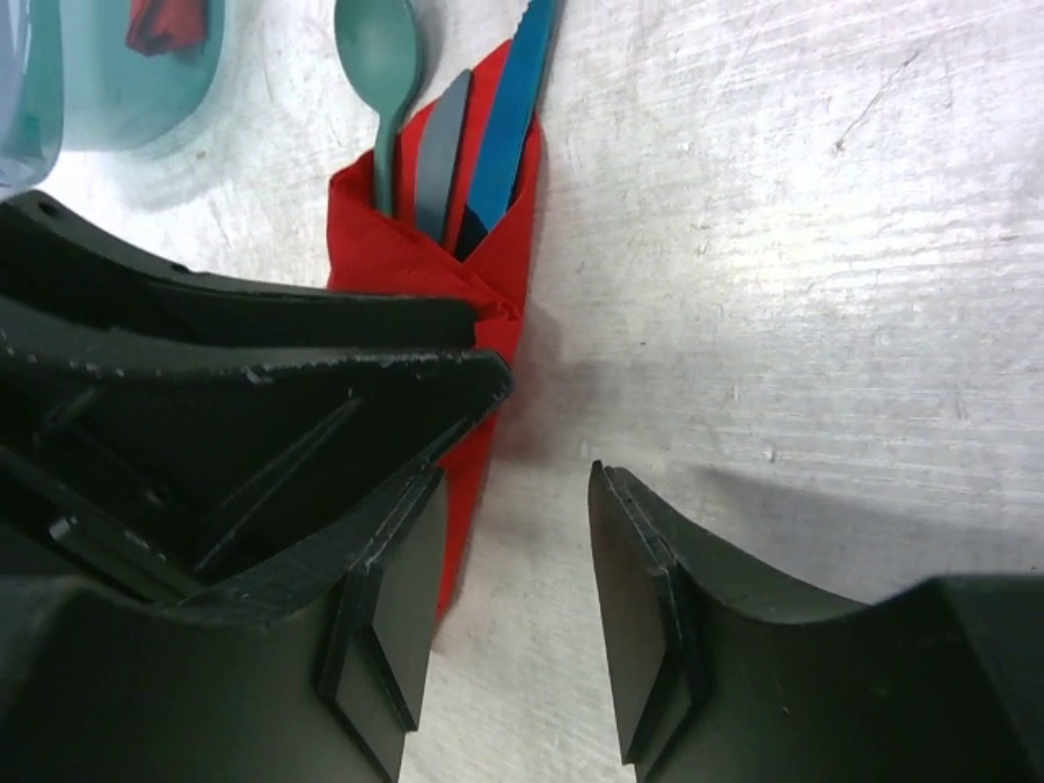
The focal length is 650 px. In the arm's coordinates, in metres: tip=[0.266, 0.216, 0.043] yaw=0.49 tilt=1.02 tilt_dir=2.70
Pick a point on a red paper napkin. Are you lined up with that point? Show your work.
Red paper napkin: at (165, 25)
Spot straight below the gripper: (610, 444)
Offset right in the picture ≈ -0.229 m
Offset up in the picture ≈ 0.168 m
Picture right, in the arm's axes = (cos(yaw), sin(yaw)) = (cos(0.49), sin(0.49)) = (0.882, 0.471)
Picture up, in the arm's axes = (-sin(yaw), cos(yaw)) = (-0.471, 0.882)
Move = offset right × picture right + offset up × picture up = -0.229 × (0.882, 0.471) + 0.168 × (-0.471, 0.882) = (-0.281, 0.040) m
New position = tip + move = (0.266, 0.216) + (-0.281, 0.040) = (-0.015, 0.256) m
Length of the move = √((-0.281)² + 0.040²) = 0.284 m
Lined up (within 0.02 m)? 0.284 ≥ 0.02, so no
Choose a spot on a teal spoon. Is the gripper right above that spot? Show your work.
Teal spoon: at (376, 31)
Spot straight below the gripper: (610, 444)
Offset right in the picture ≈ -0.089 m
Offset up in the picture ≈ 0.130 m
Picture right, in the arm's axes = (cos(yaw), sin(yaw)) = (cos(0.49), sin(0.49)) = (0.882, 0.471)
Picture up, in the arm's axes = (-sin(yaw), cos(yaw)) = (-0.471, 0.882)
Move = offset right × picture right + offset up × picture up = -0.089 × (0.882, 0.471) + 0.130 × (-0.471, 0.882) = (-0.140, 0.073) m
New position = tip + move = (0.266, 0.216) + (-0.140, 0.073) = (0.126, 0.289) m
Length of the move = √((-0.140)² + 0.073²) = 0.158 m
Lined up (within 0.02 m)? 0.158 ≥ 0.02, so no
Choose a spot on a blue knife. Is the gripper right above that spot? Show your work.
Blue knife: at (509, 121)
Spot straight below the gripper: (610, 444)
Offset right in the picture ≈ -0.035 m
Offset up in the picture ≈ 0.092 m
Picture right, in the arm's axes = (cos(yaw), sin(yaw)) = (cos(0.49), sin(0.49)) = (0.882, 0.471)
Picture up, in the arm's axes = (-sin(yaw), cos(yaw)) = (-0.471, 0.882)
Move = offset right × picture right + offset up × picture up = -0.035 × (0.882, 0.471) + 0.092 × (-0.471, 0.882) = (-0.074, 0.065) m
New position = tip + move = (0.266, 0.216) + (-0.074, 0.065) = (0.192, 0.281) m
Length of the move = √((-0.074)² + 0.065²) = 0.098 m
Lined up (within 0.02 m)? 0.098 ≥ 0.02, so no
